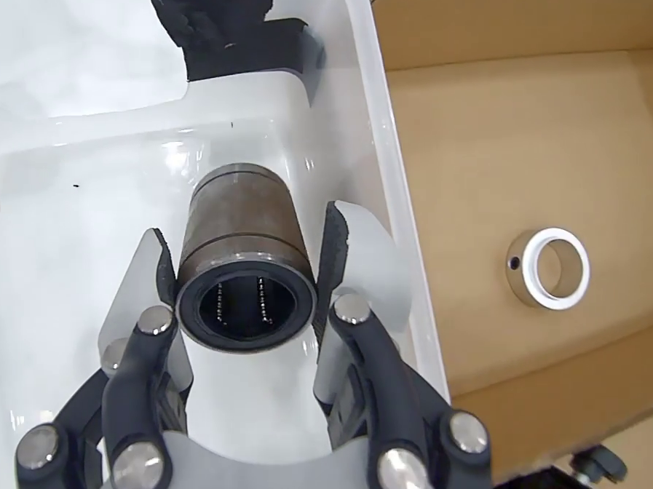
Prompt: I'm curious how wide the dark metal cylinder bearing is. Reply in plain English.
Response: The real-world width of the dark metal cylinder bearing is close to 1.6 in.

Prompt: How long does the dark metal cylinder bearing measure from end to end? Reply in plain English.
Response: The longest measurement of the dark metal cylinder bearing is around 2.9 in.

Prompt: distance camera the dark metal cylinder bearing
Reply in plain English.
Response: Seen from the camera, the dark metal cylinder bearing lies at a depth of 4.3 in.

